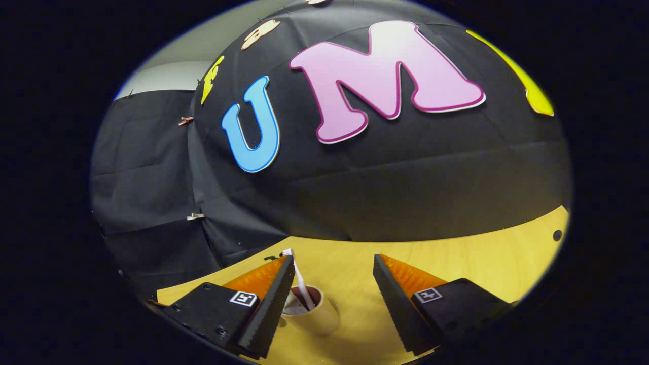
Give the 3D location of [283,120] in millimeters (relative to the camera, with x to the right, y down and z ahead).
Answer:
(-110, -200, 386)

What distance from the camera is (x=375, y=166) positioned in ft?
1.06

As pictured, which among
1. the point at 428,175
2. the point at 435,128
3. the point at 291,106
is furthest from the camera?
the point at 291,106

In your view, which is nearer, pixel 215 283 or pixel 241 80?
pixel 215 283

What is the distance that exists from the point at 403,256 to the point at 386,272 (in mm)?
277

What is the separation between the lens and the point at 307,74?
295mm

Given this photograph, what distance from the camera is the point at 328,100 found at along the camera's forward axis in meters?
0.30

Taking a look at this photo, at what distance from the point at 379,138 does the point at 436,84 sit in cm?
17.9

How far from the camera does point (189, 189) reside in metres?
0.76

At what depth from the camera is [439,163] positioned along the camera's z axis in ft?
0.82

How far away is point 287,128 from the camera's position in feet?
1.28

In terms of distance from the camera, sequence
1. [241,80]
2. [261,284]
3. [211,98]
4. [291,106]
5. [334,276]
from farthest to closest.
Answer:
[211,98] → [241,80] → [291,106] → [334,276] → [261,284]

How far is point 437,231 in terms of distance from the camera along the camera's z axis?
0.31 metres

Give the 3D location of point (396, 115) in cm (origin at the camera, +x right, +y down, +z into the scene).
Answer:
(13.0, -14.9, 25.2)

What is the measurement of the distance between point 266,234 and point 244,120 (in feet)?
1.83

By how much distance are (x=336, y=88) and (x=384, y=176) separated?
0.23 metres

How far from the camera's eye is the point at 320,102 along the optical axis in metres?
0.32

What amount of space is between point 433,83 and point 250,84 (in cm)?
51.3

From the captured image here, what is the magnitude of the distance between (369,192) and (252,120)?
16.64 inches

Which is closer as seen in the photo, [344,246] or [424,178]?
[424,178]

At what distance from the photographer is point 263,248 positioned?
0.71 meters

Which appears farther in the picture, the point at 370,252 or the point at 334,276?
the point at 370,252

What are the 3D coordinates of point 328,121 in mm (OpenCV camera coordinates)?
(6, -161, 328)
